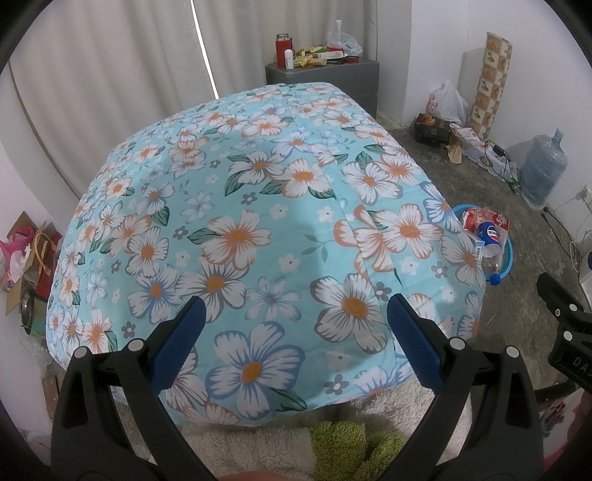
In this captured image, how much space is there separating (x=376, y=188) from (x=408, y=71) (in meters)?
1.242

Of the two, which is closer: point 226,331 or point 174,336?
point 174,336

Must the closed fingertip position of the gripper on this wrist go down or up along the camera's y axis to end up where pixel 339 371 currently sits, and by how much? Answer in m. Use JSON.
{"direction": "down", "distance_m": 0.067}

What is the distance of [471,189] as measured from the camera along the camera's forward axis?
863mm

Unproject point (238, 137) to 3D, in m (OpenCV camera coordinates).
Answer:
(-0.097, -0.159, 0.337)

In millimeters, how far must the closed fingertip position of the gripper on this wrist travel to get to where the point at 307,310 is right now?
48

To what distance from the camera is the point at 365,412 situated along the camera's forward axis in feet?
0.574

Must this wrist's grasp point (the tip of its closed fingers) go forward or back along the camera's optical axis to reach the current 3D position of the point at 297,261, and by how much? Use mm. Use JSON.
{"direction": "forward", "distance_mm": 68}

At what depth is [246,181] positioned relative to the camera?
26.8cm

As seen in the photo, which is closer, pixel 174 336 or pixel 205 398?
pixel 174 336

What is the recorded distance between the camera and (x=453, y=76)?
978mm

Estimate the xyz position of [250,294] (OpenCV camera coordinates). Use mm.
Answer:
(-40, 49, 184)

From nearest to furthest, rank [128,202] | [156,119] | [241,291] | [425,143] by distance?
[241,291] < [128,202] < [156,119] < [425,143]

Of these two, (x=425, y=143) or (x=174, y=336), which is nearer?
(x=174, y=336)

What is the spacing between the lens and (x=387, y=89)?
1137mm

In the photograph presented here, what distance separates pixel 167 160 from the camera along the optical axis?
1.099 ft

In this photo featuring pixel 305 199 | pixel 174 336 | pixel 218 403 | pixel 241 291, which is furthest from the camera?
pixel 305 199

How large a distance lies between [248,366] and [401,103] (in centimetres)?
148.3

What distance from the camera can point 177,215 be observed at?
25.3 cm

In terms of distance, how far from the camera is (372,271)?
0.178m

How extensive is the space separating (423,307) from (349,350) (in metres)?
0.067

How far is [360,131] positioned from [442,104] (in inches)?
51.03

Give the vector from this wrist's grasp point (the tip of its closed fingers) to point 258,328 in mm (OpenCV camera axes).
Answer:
(-31, 38, 36)

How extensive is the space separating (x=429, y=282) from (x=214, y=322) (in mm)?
183

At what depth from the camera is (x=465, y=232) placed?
0.642ft

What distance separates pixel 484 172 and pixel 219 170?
4.472ft

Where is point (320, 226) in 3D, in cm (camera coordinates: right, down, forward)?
(2.1, -0.8, 21.3)
